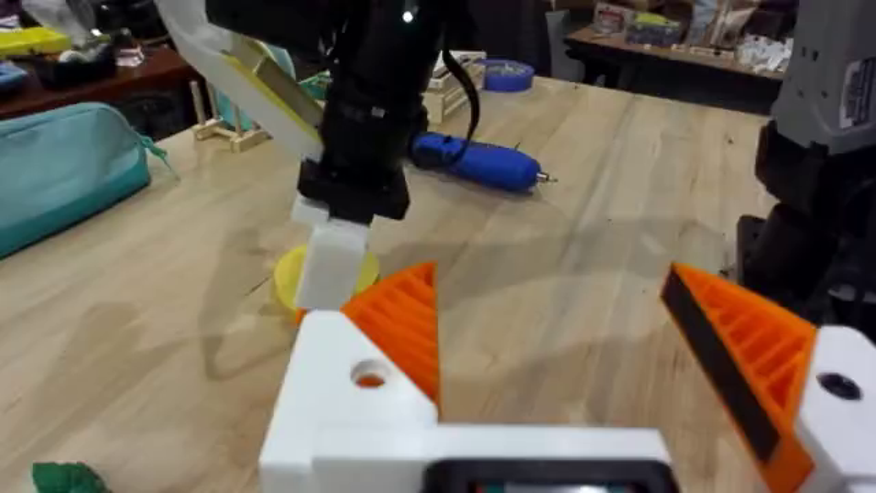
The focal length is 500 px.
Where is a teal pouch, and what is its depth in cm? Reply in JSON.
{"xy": [74, 149], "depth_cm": 49.0}
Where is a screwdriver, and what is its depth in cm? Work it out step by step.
Location: (497, 166)
Endpoints: (479, 183), (488, 144)
Size in pixels = √((488 − 479)² + (183 − 144)²) = 40 px
Real size ≈ 4.6 cm
Distance from the camera = focal length × real size ÷ size in pixels = 500 × 4.6 ÷ 40 = 57.5 cm
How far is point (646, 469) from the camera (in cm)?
10.8
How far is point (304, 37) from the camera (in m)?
0.274
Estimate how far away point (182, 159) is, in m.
0.621
